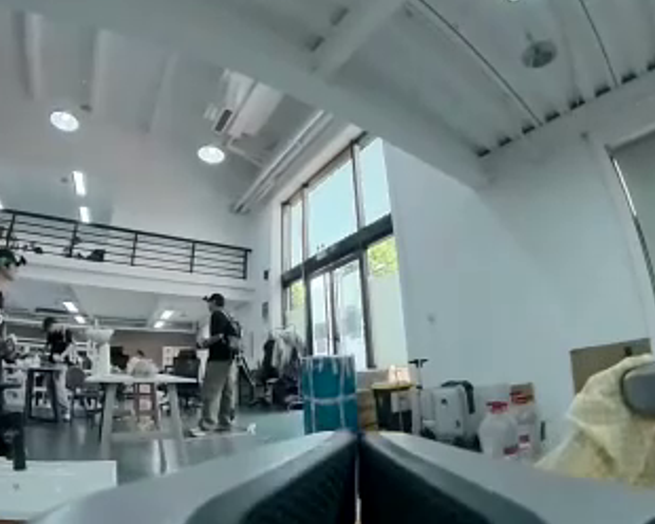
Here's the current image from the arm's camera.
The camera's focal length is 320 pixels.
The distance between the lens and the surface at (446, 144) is 2.545 m.
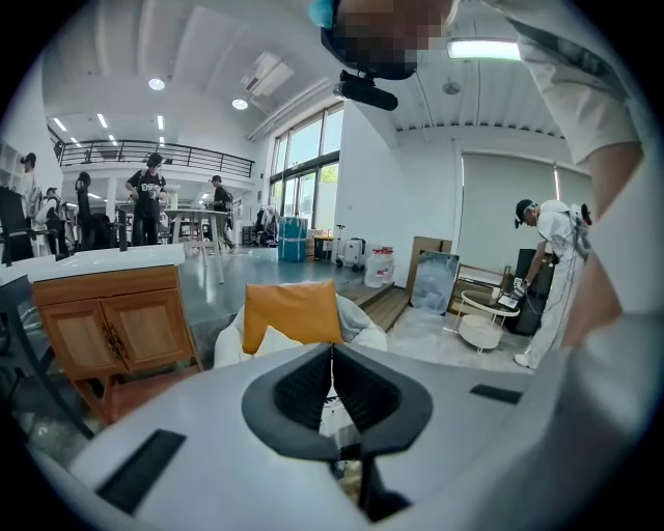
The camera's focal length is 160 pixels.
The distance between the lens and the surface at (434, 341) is 1.258 m.
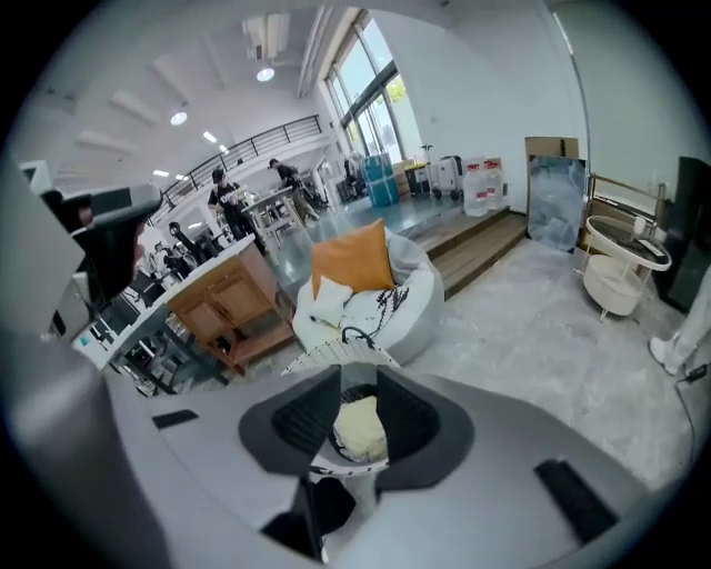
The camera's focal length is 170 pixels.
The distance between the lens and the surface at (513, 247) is 1.245 m.
